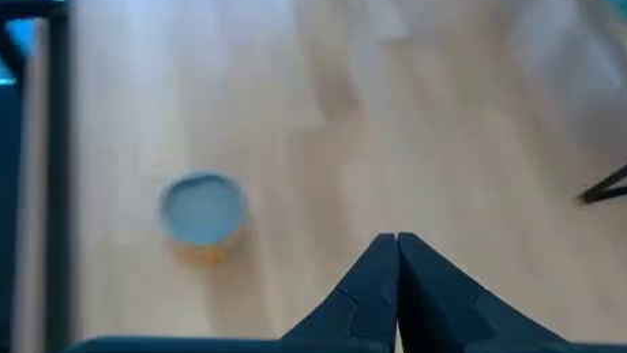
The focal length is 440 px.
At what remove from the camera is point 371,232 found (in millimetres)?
434

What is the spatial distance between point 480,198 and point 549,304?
0.128 m

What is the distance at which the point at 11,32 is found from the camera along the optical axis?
0.489 m

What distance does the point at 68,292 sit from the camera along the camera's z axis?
36.5 cm

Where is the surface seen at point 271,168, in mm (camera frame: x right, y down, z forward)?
(-41, -8, 451)

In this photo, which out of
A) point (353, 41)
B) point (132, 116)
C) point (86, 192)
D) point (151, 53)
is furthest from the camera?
point (353, 41)

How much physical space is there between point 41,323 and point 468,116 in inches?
18.35

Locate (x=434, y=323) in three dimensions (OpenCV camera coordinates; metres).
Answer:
(0.019, 0.024, 0.069)

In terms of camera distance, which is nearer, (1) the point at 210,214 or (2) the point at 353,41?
(1) the point at 210,214

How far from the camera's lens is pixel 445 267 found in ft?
0.271

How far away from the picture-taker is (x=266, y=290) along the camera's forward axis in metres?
0.394

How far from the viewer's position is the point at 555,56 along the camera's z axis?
59.9 cm

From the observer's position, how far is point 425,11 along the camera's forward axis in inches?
23.54

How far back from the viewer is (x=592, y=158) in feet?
1.710

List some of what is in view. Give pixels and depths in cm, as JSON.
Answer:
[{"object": "can", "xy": [202, 209], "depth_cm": 36.5}]

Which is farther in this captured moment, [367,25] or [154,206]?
[367,25]

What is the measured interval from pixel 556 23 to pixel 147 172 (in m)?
0.606

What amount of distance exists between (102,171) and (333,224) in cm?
22.0
